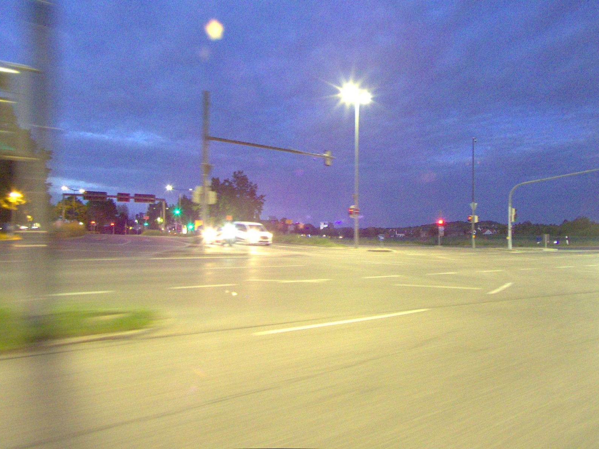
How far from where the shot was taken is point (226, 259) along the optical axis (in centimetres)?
1547

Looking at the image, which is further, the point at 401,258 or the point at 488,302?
the point at 401,258

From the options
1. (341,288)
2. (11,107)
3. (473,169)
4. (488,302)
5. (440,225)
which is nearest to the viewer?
(11,107)

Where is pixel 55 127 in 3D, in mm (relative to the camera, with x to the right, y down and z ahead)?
(-3270, -1252, 4781)

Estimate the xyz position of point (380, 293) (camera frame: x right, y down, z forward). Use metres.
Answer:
(1.88, 1.53, 8.63)

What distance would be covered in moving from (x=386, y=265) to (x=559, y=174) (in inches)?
906

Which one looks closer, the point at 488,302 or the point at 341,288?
the point at 488,302

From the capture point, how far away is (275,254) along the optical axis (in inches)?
737

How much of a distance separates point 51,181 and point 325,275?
8.27 meters

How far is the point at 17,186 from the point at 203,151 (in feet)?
94.5

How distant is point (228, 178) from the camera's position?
211ft

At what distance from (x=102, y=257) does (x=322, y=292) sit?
412 inches

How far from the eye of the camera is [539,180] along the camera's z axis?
103 ft

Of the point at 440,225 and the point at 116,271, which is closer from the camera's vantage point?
the point at 116,271

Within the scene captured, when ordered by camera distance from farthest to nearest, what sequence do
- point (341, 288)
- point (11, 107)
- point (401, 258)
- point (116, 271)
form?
1. point (401, 258)
2. point (116, 271)
3. point (341, 288)
4. point (11, 107)

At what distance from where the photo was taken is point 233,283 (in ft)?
30.8

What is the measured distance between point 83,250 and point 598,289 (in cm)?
1959

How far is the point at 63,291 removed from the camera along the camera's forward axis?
740 centimetres

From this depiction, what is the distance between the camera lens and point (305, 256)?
59.8 feet

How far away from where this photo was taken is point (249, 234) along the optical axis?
94.8ft

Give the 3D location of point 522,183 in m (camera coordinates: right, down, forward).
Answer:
(18.73, -3.32, 32.21)

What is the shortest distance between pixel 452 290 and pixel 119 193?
7098cm

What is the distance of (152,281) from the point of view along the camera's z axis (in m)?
9.24
